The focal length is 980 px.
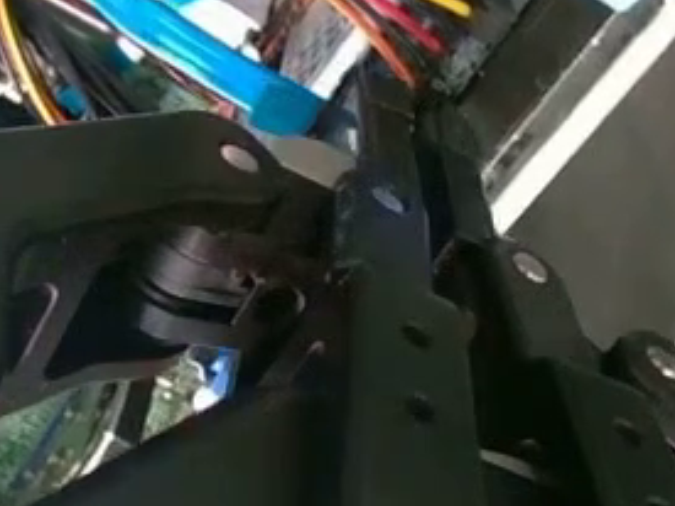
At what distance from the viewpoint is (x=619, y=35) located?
0.159 m

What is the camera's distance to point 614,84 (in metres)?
0.162

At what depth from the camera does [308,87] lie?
0.583ft

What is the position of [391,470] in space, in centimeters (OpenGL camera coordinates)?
(0.4, -1.7, -7.7)

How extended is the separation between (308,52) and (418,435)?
0.127 metres

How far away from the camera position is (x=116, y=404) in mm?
331

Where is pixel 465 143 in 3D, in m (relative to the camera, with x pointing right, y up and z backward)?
(0.020, 0.017, -0.153)

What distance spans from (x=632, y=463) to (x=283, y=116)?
87 mm

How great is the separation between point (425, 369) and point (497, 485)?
1.4 cm

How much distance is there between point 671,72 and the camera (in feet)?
0.873

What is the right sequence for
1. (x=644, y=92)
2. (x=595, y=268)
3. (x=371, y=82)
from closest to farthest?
(x=371, y=82), (x=595, y=268), (x=644, y=92)

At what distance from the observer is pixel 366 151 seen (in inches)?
5.38

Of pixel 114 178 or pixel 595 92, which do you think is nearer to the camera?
pixel 114 178

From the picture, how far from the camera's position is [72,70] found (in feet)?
0.848

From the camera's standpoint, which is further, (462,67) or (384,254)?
(462,67)

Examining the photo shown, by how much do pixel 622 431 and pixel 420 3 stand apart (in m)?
0.083

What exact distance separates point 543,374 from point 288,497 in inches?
1.44

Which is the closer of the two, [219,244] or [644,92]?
[219,244]

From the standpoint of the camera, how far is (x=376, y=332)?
0.092m

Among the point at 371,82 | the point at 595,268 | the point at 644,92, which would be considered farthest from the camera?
the point at 644,92

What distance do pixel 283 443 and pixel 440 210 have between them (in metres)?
0.063

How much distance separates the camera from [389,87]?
15.6cm

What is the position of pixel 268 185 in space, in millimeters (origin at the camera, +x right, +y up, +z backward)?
(-8, 8, -117)
